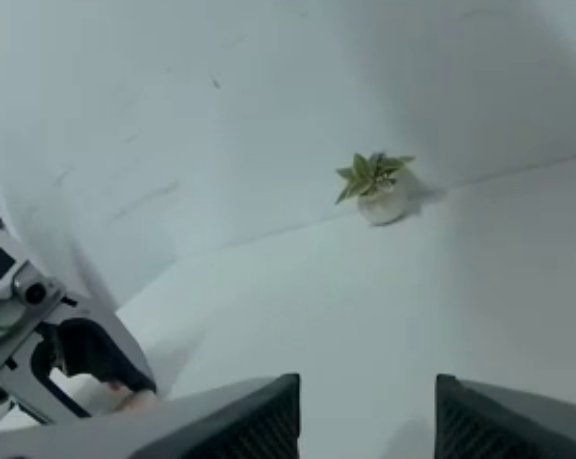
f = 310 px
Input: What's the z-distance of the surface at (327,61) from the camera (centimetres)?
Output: about 37.8 centimetres
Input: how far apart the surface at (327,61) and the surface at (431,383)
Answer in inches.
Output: about 15.1 inches
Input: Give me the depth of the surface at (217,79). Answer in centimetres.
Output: about 45.7 centimetres
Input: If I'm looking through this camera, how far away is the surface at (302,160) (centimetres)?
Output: about 45.5 centimetres
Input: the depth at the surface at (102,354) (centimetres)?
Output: about 25.6 centimetres
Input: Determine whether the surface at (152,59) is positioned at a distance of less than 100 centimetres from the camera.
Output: yep
